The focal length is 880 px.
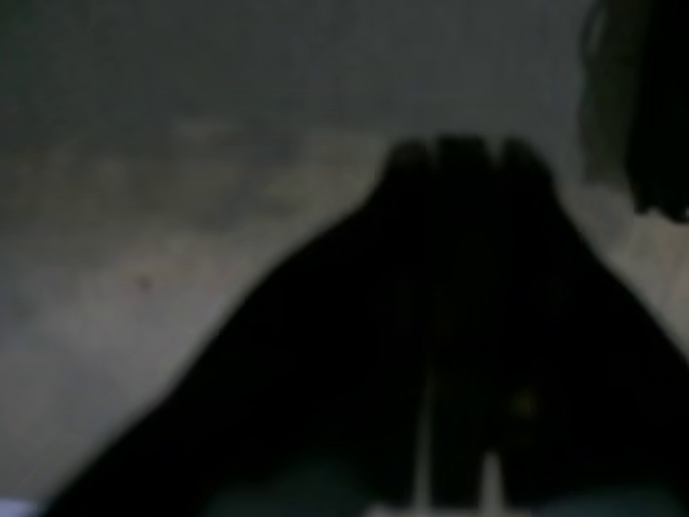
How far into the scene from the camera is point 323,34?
68.0 centimetres

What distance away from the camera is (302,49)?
69.2 cm

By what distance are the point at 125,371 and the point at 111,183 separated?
0.254 m

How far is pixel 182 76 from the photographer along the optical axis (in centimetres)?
72.4

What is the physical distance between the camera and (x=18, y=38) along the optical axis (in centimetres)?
72.1

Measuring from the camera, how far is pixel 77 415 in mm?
1041

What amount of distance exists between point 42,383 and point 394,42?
57.8cm

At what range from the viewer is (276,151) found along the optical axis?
761mm

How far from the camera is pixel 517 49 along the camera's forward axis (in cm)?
66.0

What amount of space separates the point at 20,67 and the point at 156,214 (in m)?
0.168

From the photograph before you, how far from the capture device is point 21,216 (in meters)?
0.849

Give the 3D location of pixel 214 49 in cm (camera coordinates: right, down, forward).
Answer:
(-9.9, -16.4, 70.4)

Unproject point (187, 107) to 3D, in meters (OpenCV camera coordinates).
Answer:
(-0.127, -0.125, 0.745)

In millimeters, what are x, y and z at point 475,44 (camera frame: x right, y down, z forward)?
(102, -164, 665)

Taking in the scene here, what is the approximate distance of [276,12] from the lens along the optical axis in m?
0.673
